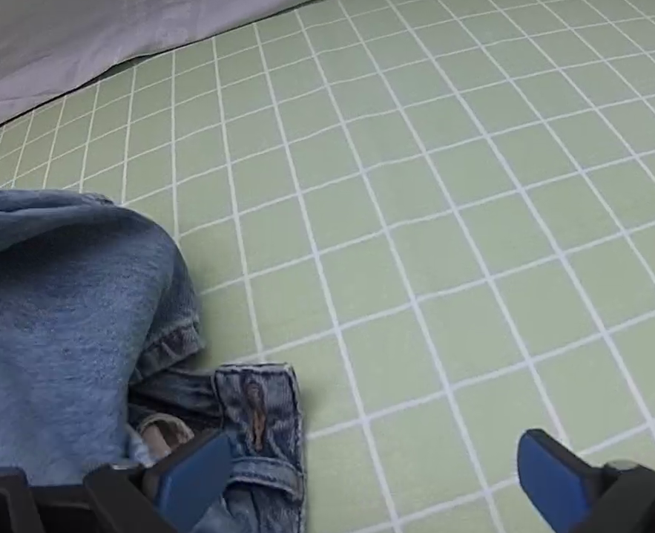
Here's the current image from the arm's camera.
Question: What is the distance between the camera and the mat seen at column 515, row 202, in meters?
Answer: 0.276 meters

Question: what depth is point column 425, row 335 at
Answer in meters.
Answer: 0.244 meters

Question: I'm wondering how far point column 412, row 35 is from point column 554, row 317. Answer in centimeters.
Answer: 25.5 centimeters

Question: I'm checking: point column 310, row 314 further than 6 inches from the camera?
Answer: yes

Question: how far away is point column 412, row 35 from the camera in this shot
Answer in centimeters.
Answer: 38.9 centimeters

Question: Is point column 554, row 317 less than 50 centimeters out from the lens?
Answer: yes

